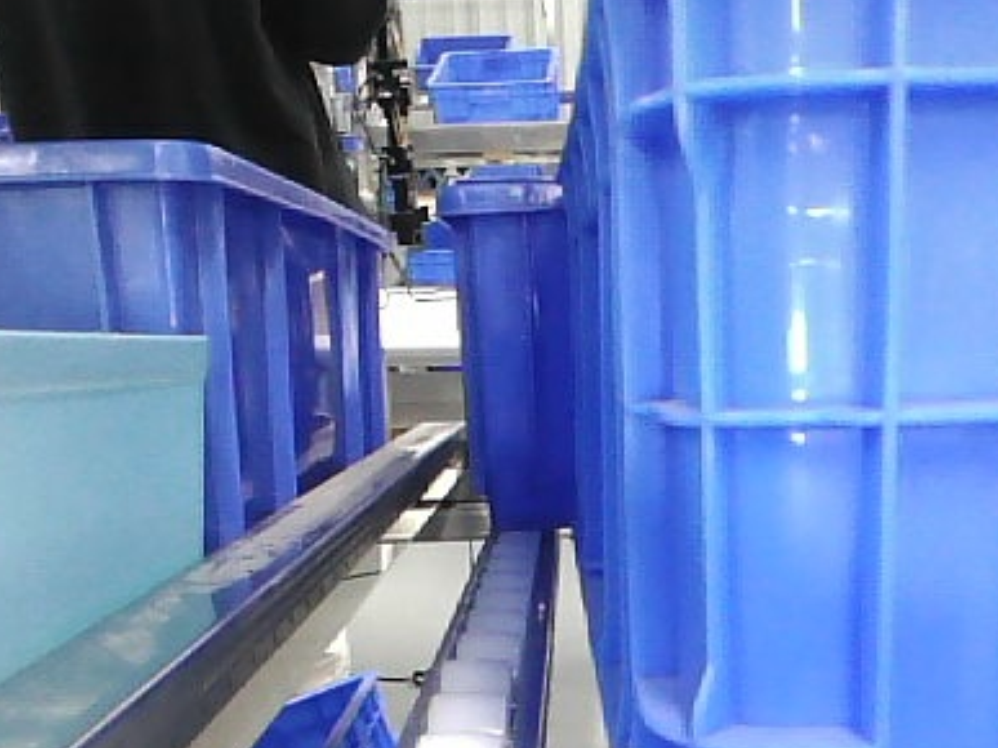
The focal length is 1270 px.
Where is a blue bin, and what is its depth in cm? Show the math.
Location: (506, 217)
Edges: (499, 176), (540, 527)
Size in the image = sqrt((540 - 499)**2 + (527 - 176)**2) = 353 px
Actual size ~ 18.2 cm
Distance from the camera = focal length * actual size / size in the image = 1270 * 18.2 / 353 = 65.5 cm
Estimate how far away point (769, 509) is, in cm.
22.6
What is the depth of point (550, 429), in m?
0.672
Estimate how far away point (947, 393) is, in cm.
21.8
